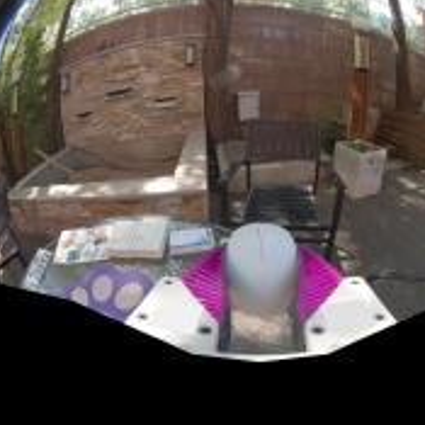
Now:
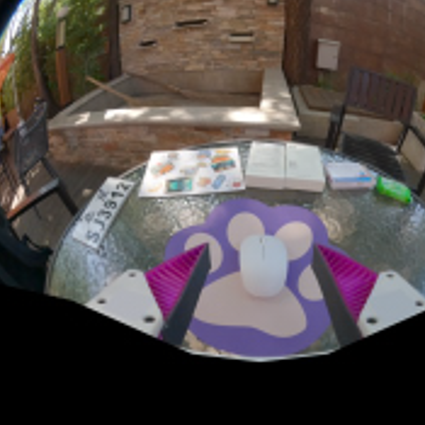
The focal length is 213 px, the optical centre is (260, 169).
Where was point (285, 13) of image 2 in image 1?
[202, 72]
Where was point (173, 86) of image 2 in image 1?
[109, 157]
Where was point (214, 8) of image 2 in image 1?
[139, 75]
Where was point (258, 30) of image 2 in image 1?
[179, 93]
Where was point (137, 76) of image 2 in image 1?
[77, 149]
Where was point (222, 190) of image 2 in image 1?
[95, 259]
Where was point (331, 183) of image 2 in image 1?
[170, 250]
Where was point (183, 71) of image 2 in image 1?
[117, 142]
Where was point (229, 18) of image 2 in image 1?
[152, 84]
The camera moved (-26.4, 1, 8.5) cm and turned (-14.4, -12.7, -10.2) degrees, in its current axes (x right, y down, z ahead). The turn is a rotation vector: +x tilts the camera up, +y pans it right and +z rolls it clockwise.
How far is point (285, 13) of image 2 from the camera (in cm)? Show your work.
Match in image 1: (202, 72)
Lens distortion: too large to triangulate
Depth ~ 226.6 cm
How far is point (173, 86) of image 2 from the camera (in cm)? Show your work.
Match in image 1: (109, 157)
Lens distortion: too large to triangulate
Depth ~ 291.6 cm
